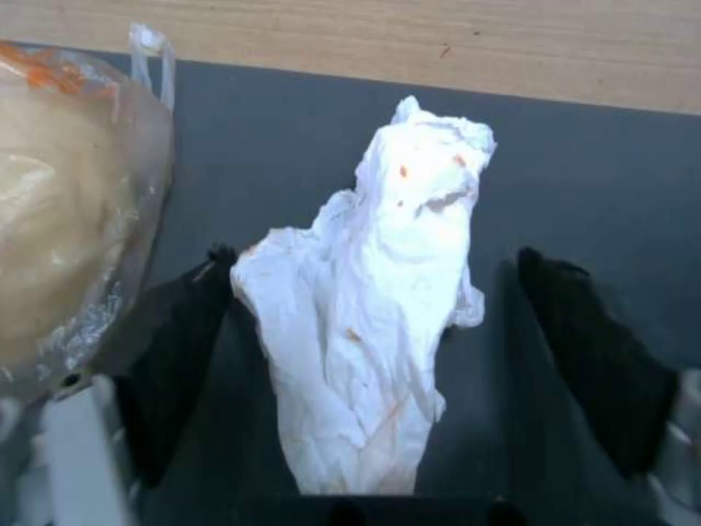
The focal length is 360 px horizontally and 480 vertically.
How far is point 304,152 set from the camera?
0.15 m

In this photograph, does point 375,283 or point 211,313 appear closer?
point 375,283

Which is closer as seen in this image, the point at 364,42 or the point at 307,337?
the point at 307,337

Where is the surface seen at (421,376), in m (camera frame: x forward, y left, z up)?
(0.078, -0.015, -0.019)

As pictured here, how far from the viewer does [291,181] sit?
0.450ft

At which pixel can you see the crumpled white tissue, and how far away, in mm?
(380, 293), 81 mm

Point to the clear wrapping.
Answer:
[146,146]

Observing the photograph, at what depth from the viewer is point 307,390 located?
8.0 cm

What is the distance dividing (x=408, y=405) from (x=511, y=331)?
0.193 ft

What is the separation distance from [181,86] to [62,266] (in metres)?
0.09

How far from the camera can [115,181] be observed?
0.09 m

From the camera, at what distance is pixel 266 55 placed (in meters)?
0.18

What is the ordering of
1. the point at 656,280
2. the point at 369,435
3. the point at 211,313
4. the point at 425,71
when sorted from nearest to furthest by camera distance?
the point at 369,435
the point at 211,313
the point at 656,280
the point at 425,71

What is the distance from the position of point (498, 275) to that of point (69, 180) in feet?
0.42

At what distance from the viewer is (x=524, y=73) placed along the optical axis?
191 mm

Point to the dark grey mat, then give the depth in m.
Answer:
[584,183], 0.152 m

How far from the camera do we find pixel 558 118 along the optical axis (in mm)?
171

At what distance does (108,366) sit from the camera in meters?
0.07

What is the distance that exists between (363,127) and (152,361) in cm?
11.1

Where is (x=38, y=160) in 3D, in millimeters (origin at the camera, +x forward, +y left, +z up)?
(80, 71, 17)
